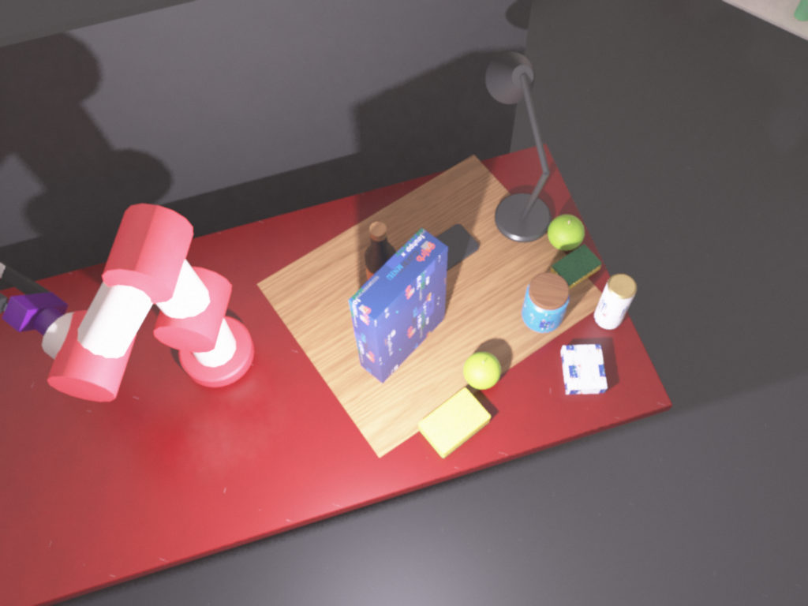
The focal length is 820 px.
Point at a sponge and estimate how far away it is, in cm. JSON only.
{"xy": [454, 422], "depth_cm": 148.1}
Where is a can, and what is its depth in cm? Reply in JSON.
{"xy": [615, 301], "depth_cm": 149.0}
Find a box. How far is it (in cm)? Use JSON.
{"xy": [400, 304], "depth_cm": 135.7}
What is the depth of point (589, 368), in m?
1.53
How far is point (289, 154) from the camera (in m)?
1.86
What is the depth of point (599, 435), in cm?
213.0
